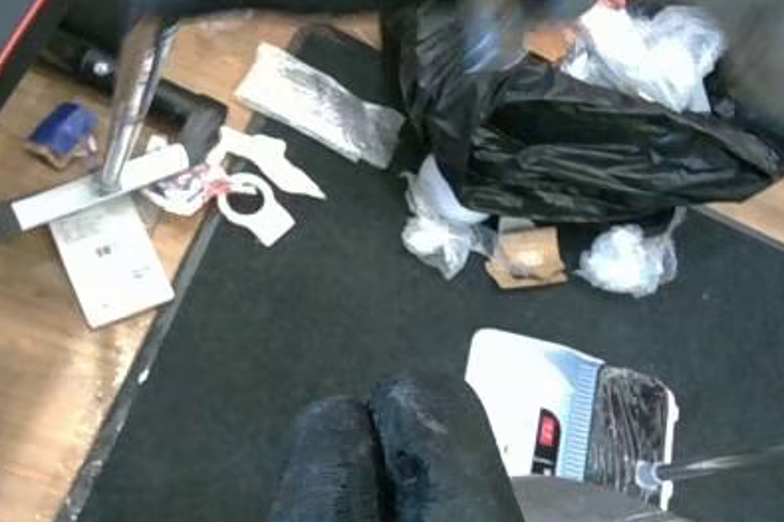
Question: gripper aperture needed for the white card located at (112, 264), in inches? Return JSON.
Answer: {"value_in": 3.6}

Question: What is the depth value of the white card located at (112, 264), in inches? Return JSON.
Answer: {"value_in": 33.6}

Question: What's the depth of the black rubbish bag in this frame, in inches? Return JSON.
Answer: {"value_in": 35.5}

